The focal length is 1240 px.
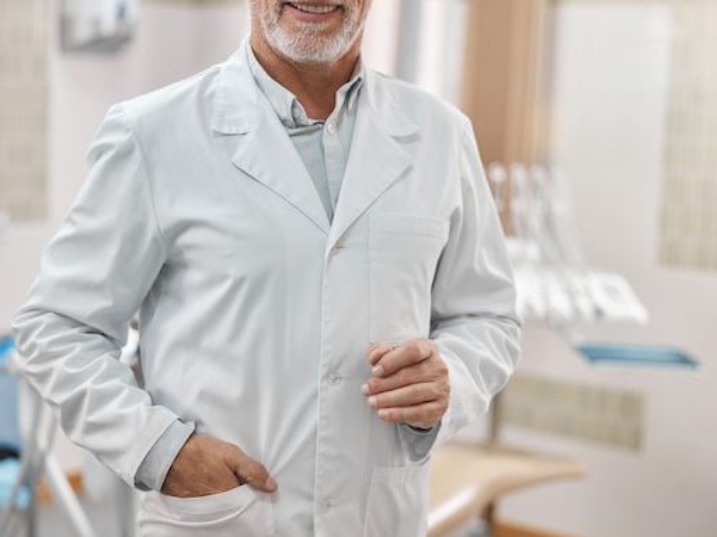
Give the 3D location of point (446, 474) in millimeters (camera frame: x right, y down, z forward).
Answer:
(239, 558, 3360)

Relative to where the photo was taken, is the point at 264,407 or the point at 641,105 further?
the point at 641,105

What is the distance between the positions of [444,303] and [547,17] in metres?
2.90

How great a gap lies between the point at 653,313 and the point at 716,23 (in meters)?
1.00

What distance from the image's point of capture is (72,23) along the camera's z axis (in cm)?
462

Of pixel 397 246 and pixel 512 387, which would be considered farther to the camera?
pixel 512 387

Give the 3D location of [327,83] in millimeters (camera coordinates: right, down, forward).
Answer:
(-42, -252, 1691)

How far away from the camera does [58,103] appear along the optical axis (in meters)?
4.75

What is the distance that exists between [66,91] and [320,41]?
3.38 meters

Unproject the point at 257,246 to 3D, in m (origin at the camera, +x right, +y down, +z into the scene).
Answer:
(-0.13, -0.03, 1.56)

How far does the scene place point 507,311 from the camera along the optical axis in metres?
1.81

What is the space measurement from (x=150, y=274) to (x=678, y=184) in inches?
118

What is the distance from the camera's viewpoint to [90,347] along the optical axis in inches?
61.7

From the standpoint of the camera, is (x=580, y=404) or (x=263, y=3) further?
(x=580, y=404)

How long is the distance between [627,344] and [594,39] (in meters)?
1.08

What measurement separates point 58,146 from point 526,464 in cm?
229

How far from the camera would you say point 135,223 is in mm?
1578

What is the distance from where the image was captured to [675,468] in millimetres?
4329

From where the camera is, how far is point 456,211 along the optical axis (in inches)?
68.4

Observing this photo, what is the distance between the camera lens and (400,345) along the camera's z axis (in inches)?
60.5

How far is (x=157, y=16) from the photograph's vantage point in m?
5.17
